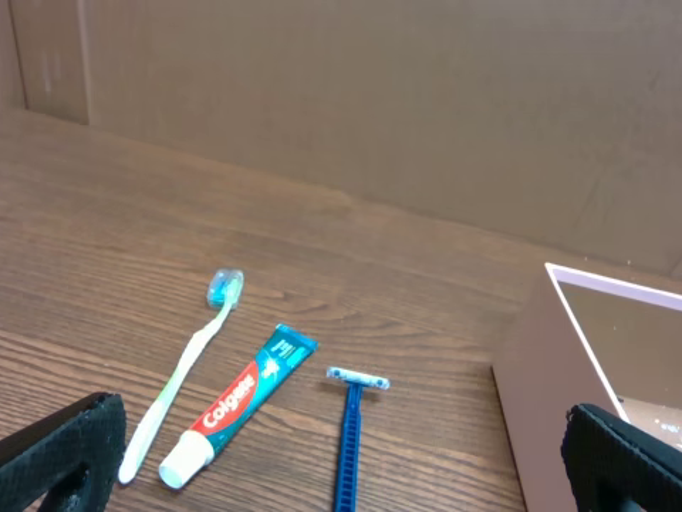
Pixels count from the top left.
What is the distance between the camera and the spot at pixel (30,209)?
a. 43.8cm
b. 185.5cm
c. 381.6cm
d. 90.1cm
a
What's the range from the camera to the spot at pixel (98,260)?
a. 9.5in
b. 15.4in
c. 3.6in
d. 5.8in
b
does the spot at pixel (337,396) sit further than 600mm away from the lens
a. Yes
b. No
b
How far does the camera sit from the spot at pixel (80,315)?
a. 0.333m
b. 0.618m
a
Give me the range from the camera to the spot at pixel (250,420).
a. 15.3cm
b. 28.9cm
b
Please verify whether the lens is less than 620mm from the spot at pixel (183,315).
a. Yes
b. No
a
